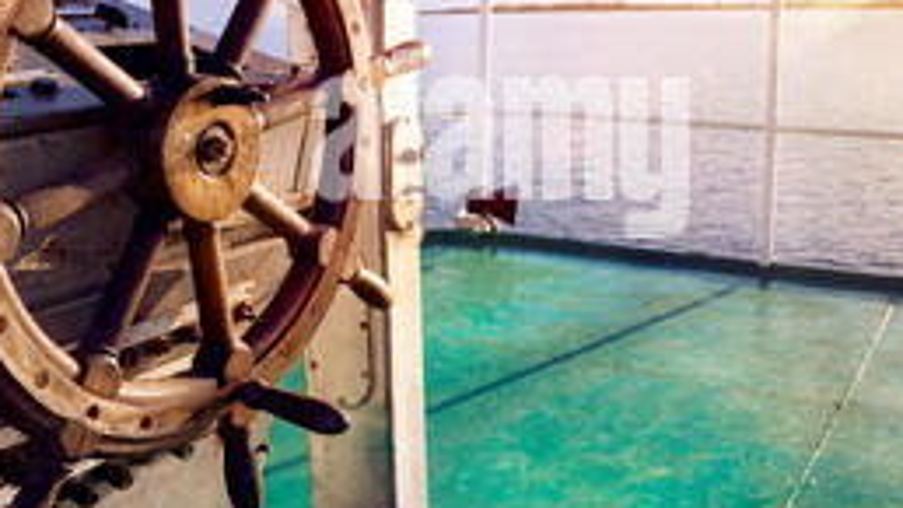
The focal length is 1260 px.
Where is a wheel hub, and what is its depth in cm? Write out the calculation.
Pixel: (208, 152)
Edge pixels: (204, 218), (211, 78)
Span in the image = sqrt((211 - 204)^2 + (218 - 78)^2) = 140 px
Actual span ≈ 15.2 cm
Distance from the camera = focal length * actual span / span in the image = 1260 * 15.2 / 140 = 136.8 cm
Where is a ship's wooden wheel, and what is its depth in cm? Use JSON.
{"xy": [152, 124], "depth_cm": 132.4}
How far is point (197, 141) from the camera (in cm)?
134.9
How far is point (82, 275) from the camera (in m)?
1.398
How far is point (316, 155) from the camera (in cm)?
164.8
